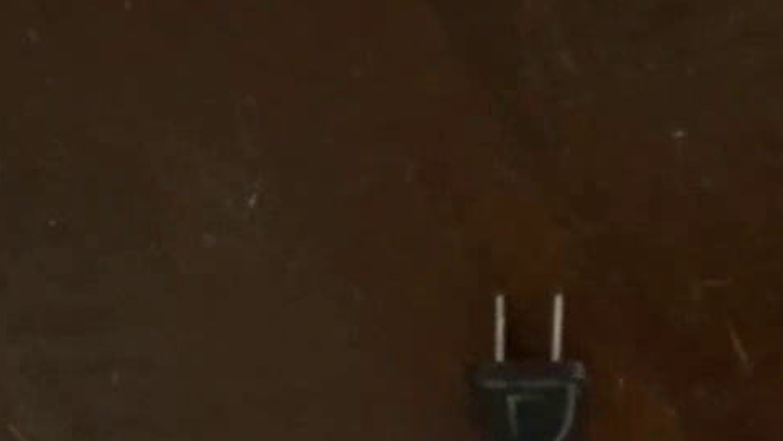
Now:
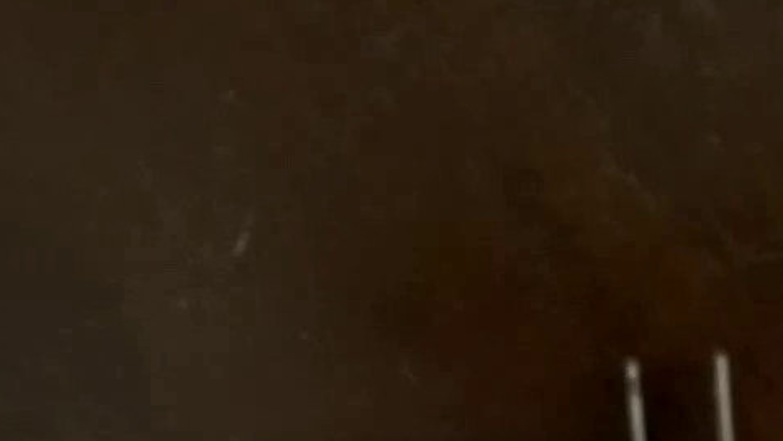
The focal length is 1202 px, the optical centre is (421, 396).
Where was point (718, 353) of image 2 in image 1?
[557, 292]
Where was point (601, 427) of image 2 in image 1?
[475, 333]
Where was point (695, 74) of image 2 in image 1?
[558, 105]
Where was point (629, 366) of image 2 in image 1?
[498, 297]
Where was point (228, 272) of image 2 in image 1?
[242, 221]
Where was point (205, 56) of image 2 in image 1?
[236, 75]
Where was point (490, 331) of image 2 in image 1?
[412, 270]
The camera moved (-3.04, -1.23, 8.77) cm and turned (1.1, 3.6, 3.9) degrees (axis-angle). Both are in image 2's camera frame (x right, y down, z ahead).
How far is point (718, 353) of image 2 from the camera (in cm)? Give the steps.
In image 1: (557, 292)
Lens distortion: small
Corrected for the turn = (557, 292) rotated by (-1.1, -3.6, -3.9) degrees = (474, 309)
Disparity in x = 474 - 718 = -244 px
Pixels from centre = 474 - 421 = 53 px
Depth = (focal length * move right - pixels from centre * move ahead) / disparity = (1202 * (-3.04) - 53 * 8.77) / (-244) = (-3654.08 - 464.81) / (-244) = -4118.89 / (-244) = 16.9 cm
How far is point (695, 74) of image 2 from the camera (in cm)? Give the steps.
In image 1: (558, 105)
Lens distortion: small
Corrected for the turn = (558, 105) rotated by (-1.1, -3.6, -3.9) degrees = (462, 125)
Disparity in x = 462 - 695 = -233 px
Pixels from centre = 462 - 421 = 41 px
Depth = (focal length * move right - pixels from centre * move ahead) / disparity = (1202 * (-3.04) - 41 * 8.77) / (-233) = (-3654.08 - 359.57) / (-233) = -4013.65 / (-233) = 17.2 cm
